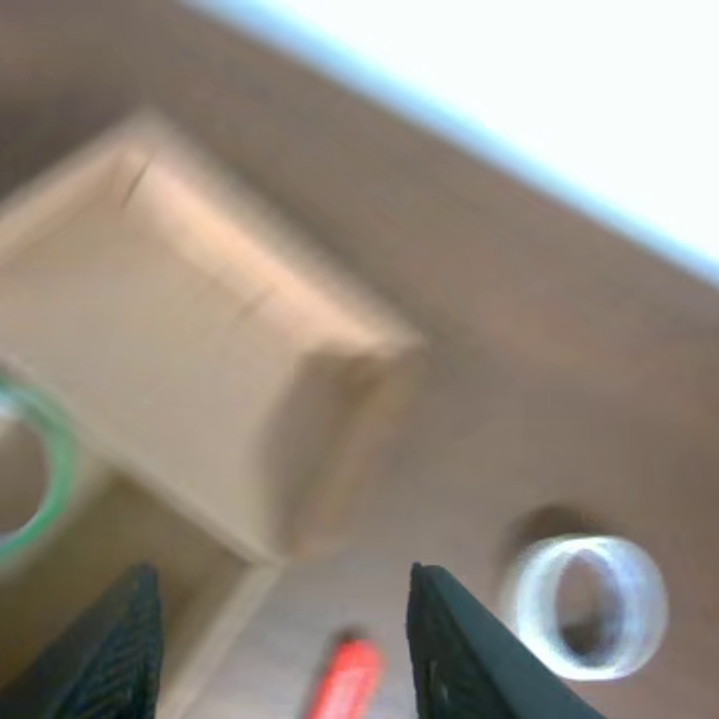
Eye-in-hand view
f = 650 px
**The white tape roll at (634, 630) less wide than 5.1 cm?**
no

**How far is the white tape roll at (634, 630) from where the picture was taken?**
46.8 cm

